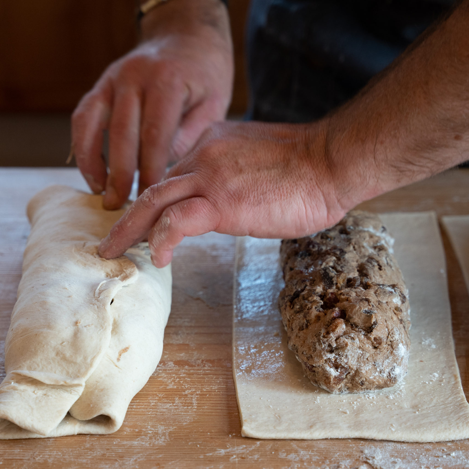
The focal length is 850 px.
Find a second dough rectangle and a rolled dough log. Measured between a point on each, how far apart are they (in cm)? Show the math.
Second dough rectangle: pixel (349, 413), depth ≈ 67.5 cm
Rolled dough log: pixel (77, 325), depth ≈ 67.8 cm
Offset in the image plane ≈ 22.8 cm
Depth offset = 67.8 - 67.5 = 0.3 cm
Distance = √(offset in the image plane² + depth offset²) = √(22.8² + 0.3²) = 22.8 cm
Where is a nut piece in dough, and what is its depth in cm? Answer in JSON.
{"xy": [346, 306], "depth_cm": 69.7}
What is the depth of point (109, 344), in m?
0.680
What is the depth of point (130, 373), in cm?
67.8
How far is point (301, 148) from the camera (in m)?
0.716
